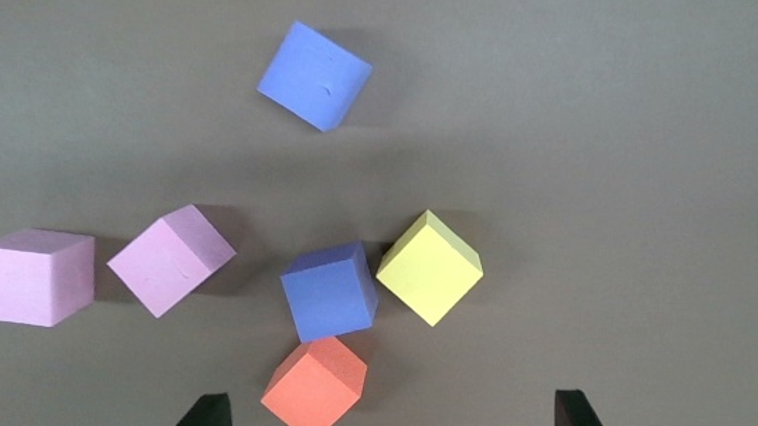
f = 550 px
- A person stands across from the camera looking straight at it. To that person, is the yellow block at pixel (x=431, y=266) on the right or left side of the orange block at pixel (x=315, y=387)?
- left
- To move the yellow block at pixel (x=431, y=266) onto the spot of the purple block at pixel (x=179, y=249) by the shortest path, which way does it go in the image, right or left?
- left
